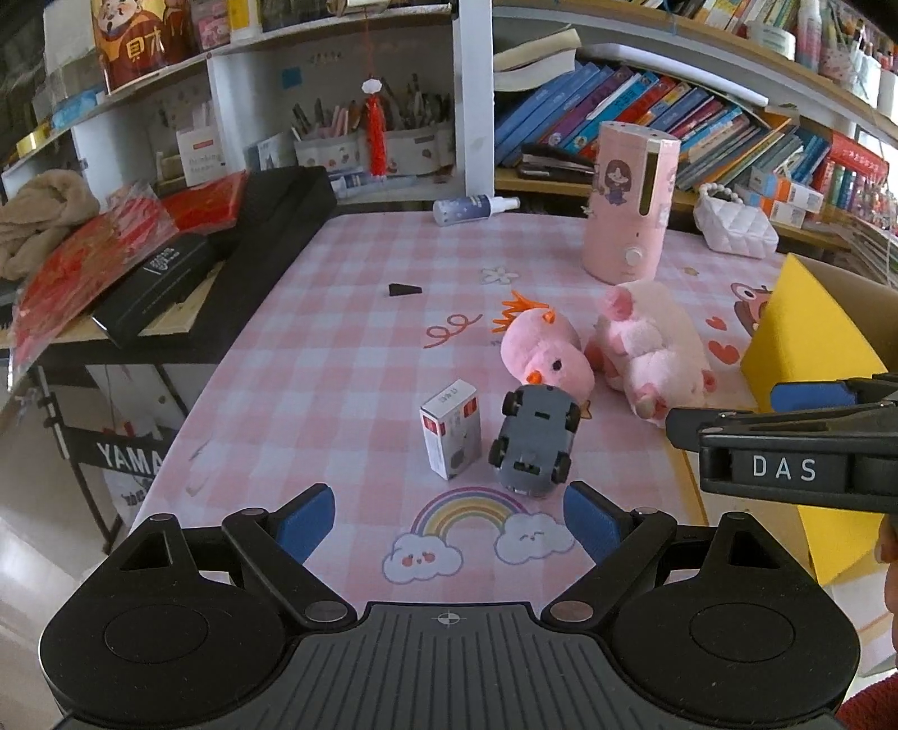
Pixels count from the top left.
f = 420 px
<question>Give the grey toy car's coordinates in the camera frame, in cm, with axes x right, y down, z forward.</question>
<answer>[4.2, 3.2, 21.4]</answer>
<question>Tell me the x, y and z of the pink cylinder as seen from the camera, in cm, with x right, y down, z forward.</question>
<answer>[16.6, -19.2, 31.9]</answer>
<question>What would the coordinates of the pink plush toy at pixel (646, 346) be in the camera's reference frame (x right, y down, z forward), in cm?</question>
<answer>[12.5, -2.7, 24.8]</answer>
